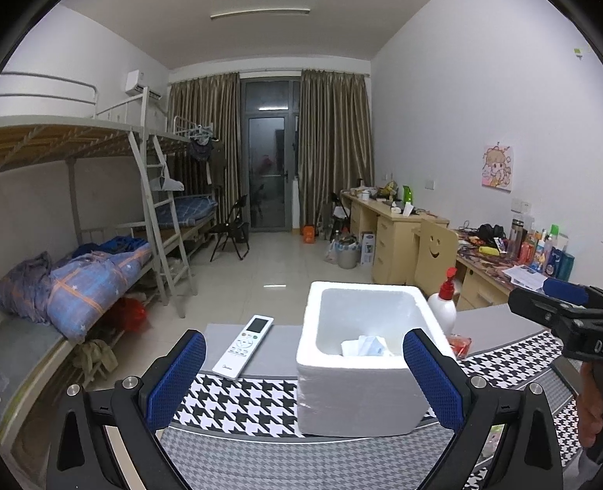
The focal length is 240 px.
I'd like the distance from the camera to point <452, 185>. Use feet. Digits only. 5.7
Report the depth difference of the checked cloth seen at <243, 402> with respect to the foam box seen at <340, 394>. Use feet. Digits only. 0.3
Could you check if point <100, 229> is closer to the camera than 10ft? Yes.
I'm checking: point <383, 209> further than 3ft from the camera? Yes.
Given 5.1ft, is point <174, 140> nearer the camera than that? No.
From the camera's point of view, how much farther is point <230, 72> than point <234, 365> in feet? Digits only. 8.8
Not the pixel distance, the real one: how far is point <383, 209> from the foam box seen at <340, 394> in feet? Digits only. 6.9
Find the depth of point <300, 116>. Use feet. Digits only. 11.1
